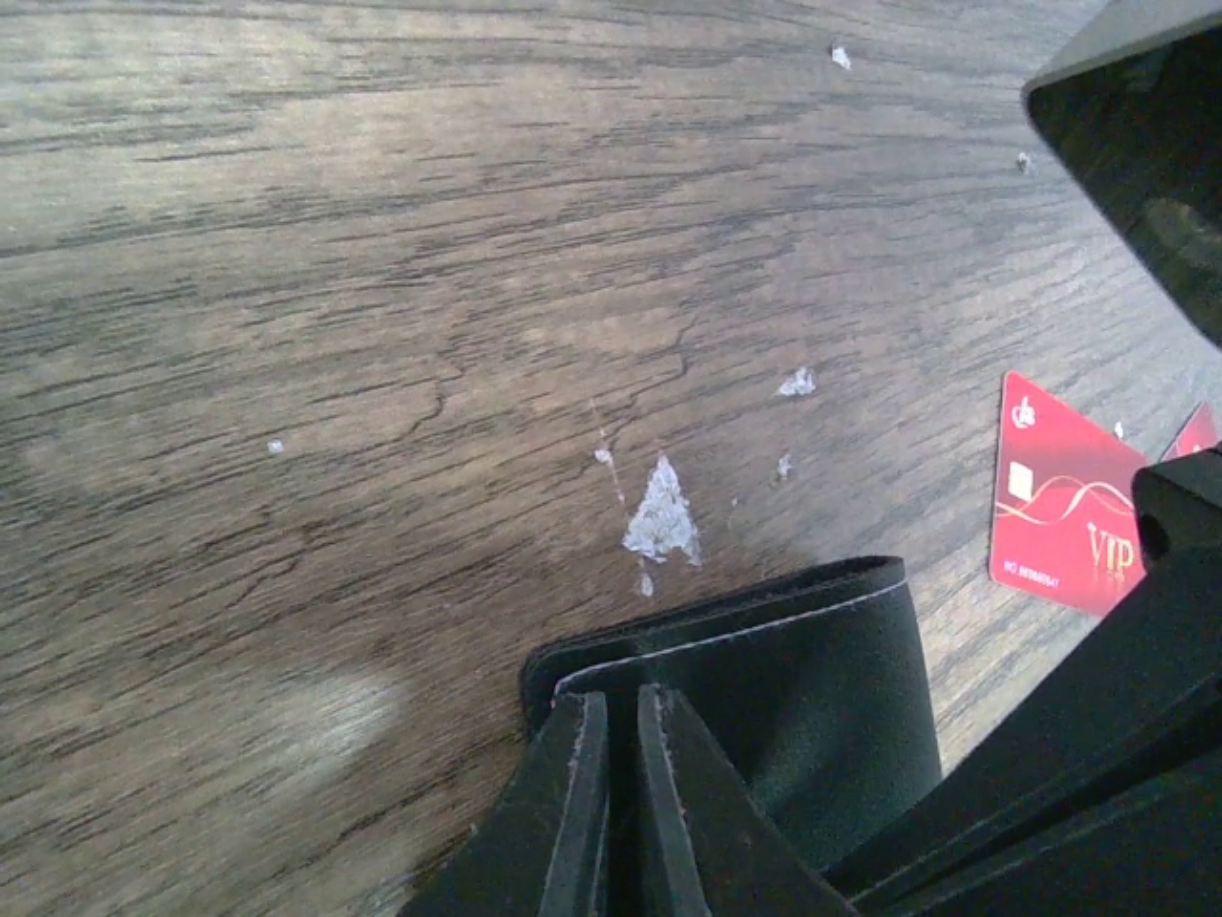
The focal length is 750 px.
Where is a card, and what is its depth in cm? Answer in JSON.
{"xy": [1066, 545], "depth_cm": 20.0}
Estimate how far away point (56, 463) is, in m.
0.079
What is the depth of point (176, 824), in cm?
8.2
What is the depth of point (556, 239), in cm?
11.6
